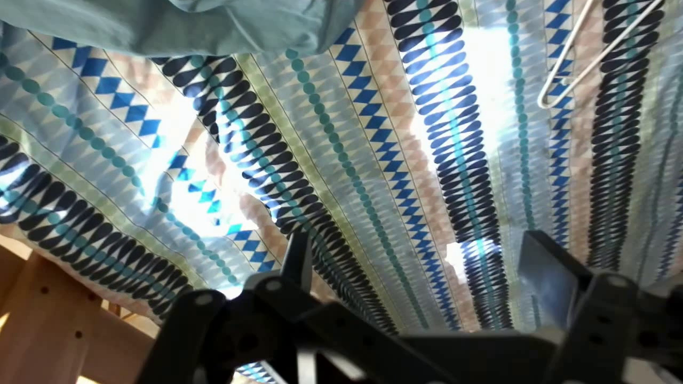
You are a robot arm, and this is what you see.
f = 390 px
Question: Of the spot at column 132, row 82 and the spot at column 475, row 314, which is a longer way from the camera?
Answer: the spot at column 475, row 314

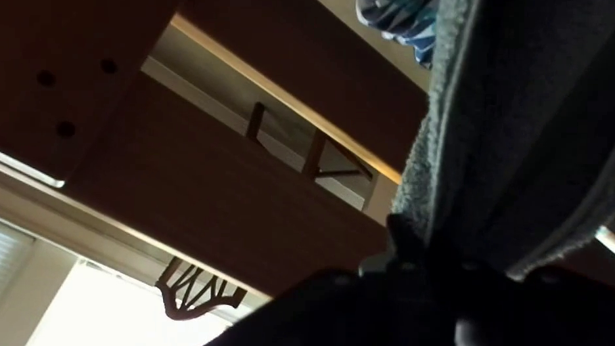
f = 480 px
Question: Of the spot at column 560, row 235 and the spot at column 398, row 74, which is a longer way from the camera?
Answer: the spot at column 398, row 74

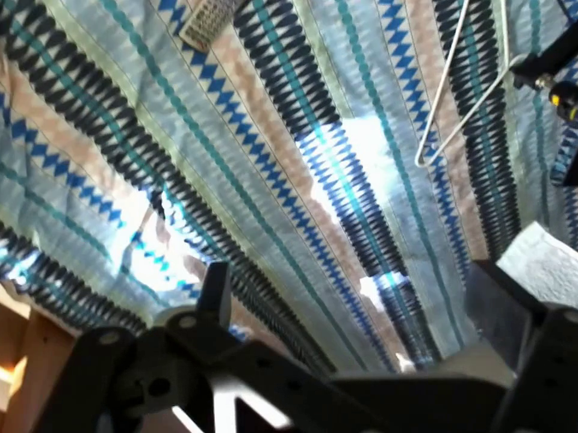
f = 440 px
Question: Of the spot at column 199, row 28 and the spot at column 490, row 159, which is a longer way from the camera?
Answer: the spot at column 490, row 159

